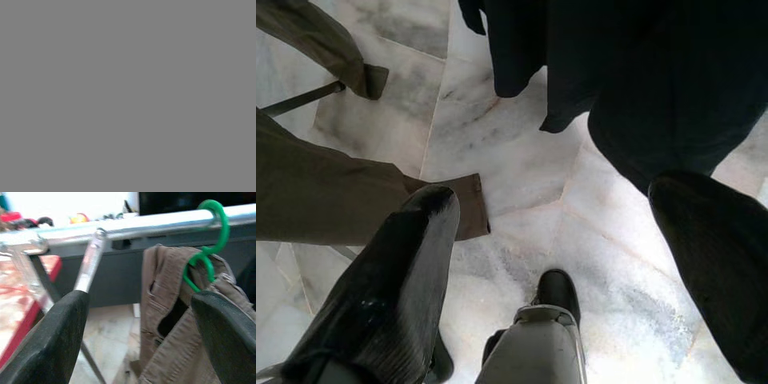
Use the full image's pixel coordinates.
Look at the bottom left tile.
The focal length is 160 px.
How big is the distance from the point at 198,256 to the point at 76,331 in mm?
166

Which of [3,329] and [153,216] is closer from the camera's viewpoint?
[153,216]

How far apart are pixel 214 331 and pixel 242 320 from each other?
1.5 cm

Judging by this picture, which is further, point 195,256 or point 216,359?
point 195,256

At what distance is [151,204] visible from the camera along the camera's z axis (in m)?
0.843

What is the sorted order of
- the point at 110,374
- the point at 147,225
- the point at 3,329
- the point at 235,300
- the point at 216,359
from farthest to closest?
the point at 110,374 → the point at 3,329 → the point at 147,225 → the point at 235,300 → the point at 216,359

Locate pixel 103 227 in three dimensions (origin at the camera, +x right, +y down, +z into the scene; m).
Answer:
(-0.027, -0.062, 0.162)

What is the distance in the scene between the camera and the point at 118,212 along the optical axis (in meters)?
0.964

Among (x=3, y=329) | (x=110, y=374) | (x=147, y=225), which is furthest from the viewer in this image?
(x=110, y=374)

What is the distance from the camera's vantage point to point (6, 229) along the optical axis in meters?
0.865

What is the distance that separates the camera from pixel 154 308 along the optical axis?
257mm

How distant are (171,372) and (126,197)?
96.8 cm

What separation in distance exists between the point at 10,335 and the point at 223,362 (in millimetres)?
265

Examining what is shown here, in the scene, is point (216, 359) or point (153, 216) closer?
point (216, 359)

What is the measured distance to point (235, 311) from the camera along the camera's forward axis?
0.069 meters

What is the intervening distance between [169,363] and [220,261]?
0.460 ft

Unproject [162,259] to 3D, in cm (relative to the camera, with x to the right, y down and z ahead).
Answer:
(4.7, -4.2, 23.3)

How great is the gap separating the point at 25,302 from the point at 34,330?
0.248m

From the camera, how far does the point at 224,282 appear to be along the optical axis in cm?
14.0

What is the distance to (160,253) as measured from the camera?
0.774 feet

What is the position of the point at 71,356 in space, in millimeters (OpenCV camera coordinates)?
(-26, 31, 73)

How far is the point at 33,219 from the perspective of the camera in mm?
925

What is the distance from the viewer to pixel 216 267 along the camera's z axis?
201mm
